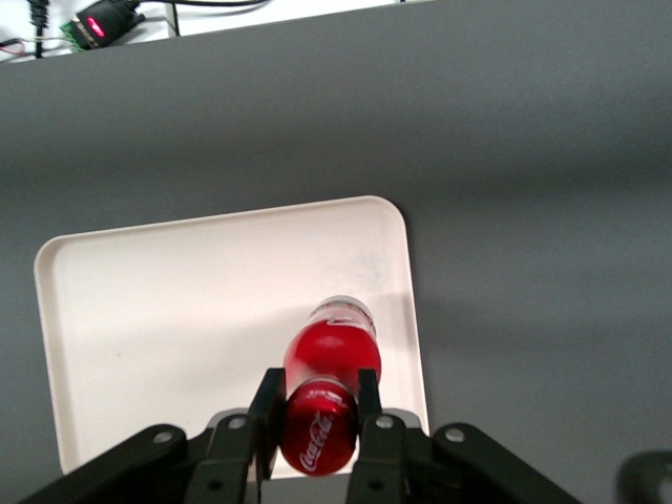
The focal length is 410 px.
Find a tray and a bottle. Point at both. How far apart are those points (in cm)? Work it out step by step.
Tray: pixel (169, 317), depth: about 40.9 cm
Bottle: pixel (334, 345), depth: about 18.8 cm
Gap in the image plane: about 17.2 cm
Depth gap = 40.9 - 18.8 = 22.1 cm
Straight-line distance = sqrt(gap in the image plane^2 + depth gap^2) = sqrt(17.2^2 + 22.1^2) = 28.0 cm
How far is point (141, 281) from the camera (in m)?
0.410
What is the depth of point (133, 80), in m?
0.405
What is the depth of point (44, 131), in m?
0.412
